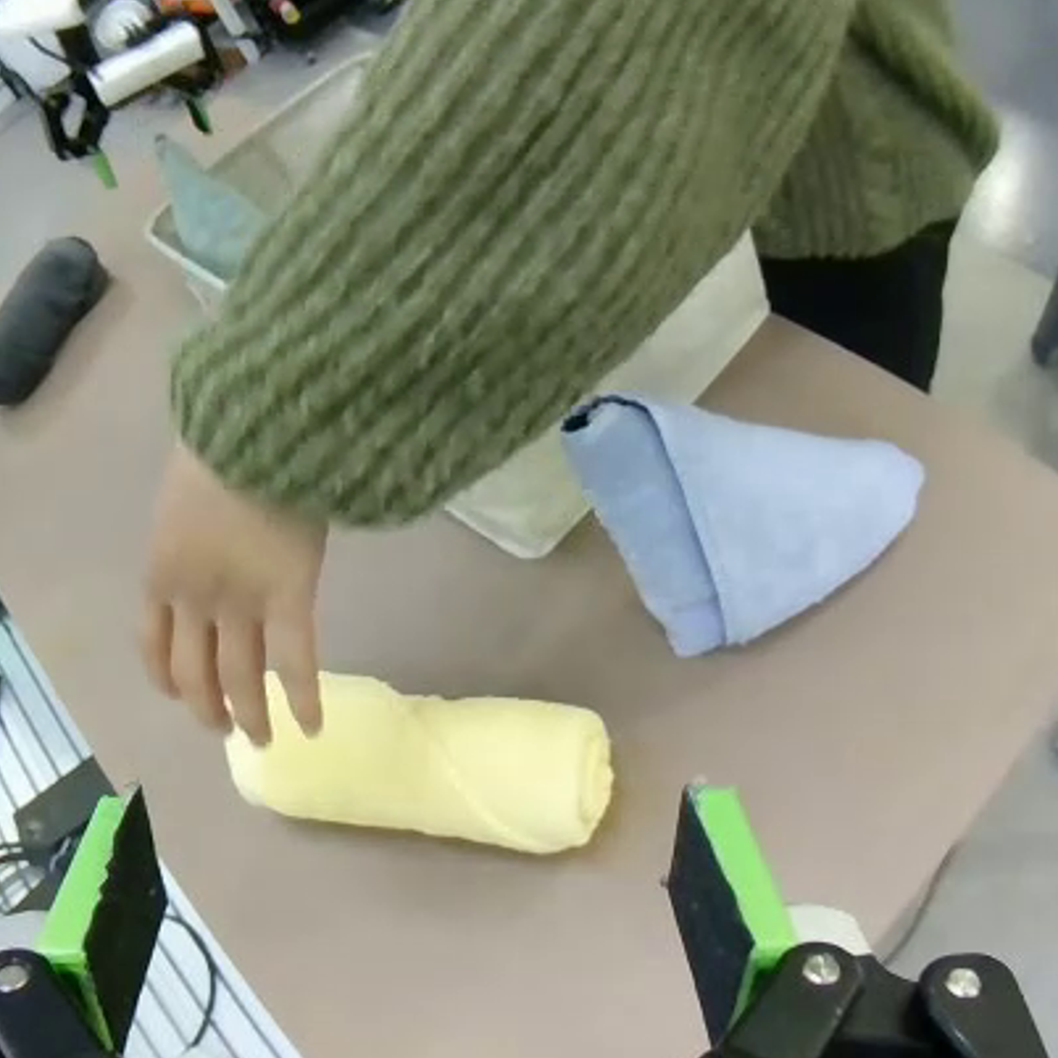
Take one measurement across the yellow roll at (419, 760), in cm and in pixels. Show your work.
True size: about 7.5 cm
Endpoints: (410, 830), (428, 699)
Size in the image = sqrt((428 - 410)^2 + (830 - 699)^2) = 132 px
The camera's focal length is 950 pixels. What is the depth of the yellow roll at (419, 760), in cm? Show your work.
Depth = focal length * true size / size in the image = 950 * 7.5 / 132 = 54.0 cm
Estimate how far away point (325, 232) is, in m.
0.326
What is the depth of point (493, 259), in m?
0.316
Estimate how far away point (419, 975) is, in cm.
52.7
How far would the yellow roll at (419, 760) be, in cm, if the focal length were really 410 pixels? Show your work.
Depth = focal length * true size / size in the image = 410 * 7.5 / 132 = 23.3 cm
